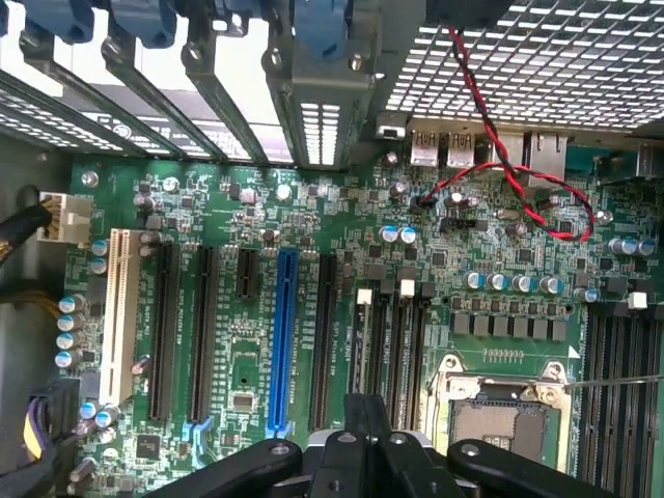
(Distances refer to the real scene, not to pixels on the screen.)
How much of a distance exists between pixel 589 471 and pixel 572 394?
0.041 meters

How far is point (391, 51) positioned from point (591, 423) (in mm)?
213

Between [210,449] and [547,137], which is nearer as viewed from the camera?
[547,137]

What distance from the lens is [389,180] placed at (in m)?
0.216

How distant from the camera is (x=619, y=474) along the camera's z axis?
0.216 metres

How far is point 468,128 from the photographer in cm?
18.8

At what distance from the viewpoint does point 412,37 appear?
4.58 inches

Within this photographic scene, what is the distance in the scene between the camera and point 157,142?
0.597 feet

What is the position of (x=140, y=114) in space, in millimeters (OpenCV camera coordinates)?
(-69, -50, 146)

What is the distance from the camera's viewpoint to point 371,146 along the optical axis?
0.211 metres

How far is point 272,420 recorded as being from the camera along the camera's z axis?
0.204m

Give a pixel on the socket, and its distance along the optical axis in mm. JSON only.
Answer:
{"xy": [502, 419], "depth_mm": 215}

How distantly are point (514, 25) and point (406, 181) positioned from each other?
0.361 feet

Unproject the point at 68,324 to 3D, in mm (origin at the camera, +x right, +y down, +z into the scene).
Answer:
(-131, 35, 202)

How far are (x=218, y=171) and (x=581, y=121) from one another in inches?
6.78

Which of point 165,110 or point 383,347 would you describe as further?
point 383,347

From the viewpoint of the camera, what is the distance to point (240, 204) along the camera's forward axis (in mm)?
214

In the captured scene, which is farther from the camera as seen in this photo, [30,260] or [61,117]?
[30,260]
